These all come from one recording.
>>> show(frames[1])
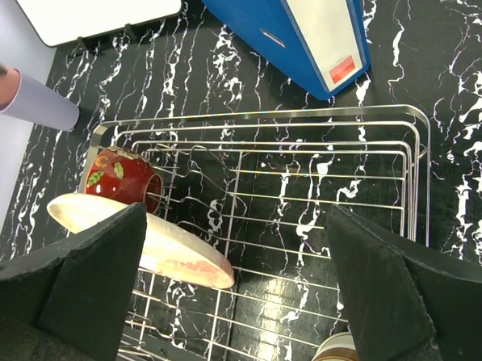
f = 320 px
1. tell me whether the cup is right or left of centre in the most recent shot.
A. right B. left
B.
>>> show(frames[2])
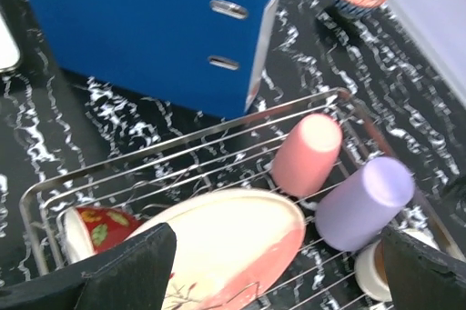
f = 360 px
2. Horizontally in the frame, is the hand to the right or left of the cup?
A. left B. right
A.
